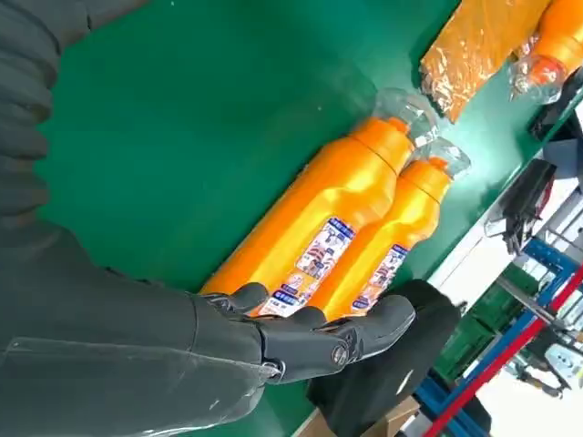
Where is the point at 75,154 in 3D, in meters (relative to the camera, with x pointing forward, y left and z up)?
(0.220, 0.117, 0.035)

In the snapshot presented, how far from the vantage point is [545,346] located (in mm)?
3421

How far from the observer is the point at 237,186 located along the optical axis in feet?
1.004

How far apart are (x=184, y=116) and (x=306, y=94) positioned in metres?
0.096

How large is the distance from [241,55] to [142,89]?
0.064 meters

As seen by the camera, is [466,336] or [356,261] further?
[466,336]

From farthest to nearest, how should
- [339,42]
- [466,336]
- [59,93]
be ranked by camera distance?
[466,336]
[339,42]
[59,93]

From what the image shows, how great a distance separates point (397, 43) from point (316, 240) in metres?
0.178

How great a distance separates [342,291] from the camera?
1.282 ft

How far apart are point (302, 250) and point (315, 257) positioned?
1.5cm

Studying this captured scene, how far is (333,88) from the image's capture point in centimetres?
30.9

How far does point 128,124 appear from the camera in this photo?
0.751ft

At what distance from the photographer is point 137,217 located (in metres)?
0.268

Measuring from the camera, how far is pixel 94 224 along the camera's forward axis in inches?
9.88

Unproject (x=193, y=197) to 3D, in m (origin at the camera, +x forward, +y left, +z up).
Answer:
(0.286, 0.069, 0.015)

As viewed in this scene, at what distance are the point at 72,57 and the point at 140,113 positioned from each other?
43mm

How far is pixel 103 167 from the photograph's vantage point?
0.234 meters

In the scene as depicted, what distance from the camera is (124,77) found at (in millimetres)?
213

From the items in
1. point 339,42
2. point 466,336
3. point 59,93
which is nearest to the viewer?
point 59,93

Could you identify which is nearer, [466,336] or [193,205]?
[193,205]

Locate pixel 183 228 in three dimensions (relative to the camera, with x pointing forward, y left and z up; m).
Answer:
(0.297, 0.079, -0.007)

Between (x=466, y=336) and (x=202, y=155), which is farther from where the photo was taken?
(x=466, y=336)

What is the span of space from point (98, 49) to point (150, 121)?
0.153 feet
